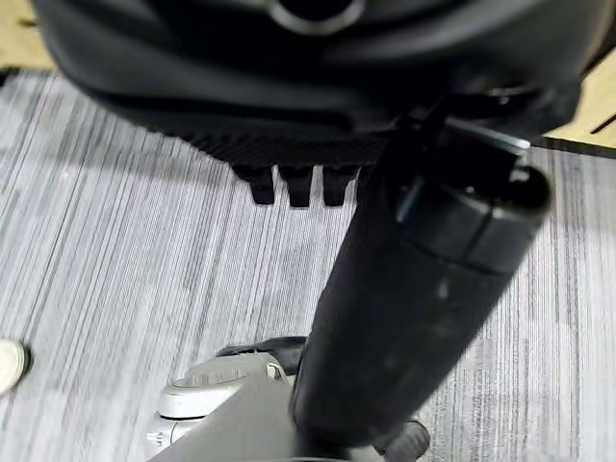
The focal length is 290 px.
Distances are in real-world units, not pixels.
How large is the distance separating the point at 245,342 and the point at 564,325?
25.17 inches

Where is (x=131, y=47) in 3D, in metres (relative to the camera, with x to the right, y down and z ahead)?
(-0.026, -0.027, 0.040)

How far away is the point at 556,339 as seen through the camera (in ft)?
1.938

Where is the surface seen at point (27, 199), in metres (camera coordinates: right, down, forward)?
(-0.623, -0.090, 0.604)

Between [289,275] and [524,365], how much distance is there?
1.621ft

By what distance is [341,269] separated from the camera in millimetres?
64

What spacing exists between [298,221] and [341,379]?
0.561 meters

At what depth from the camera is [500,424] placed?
0.550 m

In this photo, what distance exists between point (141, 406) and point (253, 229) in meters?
0.378

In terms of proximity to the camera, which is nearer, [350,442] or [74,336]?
[350,442]

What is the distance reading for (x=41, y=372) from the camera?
52.1cm

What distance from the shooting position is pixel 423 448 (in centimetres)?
52.2

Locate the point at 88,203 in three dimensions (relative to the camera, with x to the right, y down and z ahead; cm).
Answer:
(-49.3, -8.2, 60.8)

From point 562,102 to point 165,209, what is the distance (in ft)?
2.225

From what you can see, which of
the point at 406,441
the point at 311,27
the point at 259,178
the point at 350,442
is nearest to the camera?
the point at 311,27

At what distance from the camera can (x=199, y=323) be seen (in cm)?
56.6

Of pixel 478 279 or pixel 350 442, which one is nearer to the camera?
pixel 478 279

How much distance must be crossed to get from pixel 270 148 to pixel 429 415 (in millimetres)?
629

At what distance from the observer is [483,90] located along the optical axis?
4.7 cm

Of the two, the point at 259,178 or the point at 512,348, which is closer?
the point at 259,178

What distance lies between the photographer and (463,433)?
544 millimetres

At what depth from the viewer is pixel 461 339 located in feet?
0.175

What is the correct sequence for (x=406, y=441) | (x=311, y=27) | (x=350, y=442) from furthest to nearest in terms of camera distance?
(x=406, y=441) → (x=350, y=442) → (x=311, y=27)
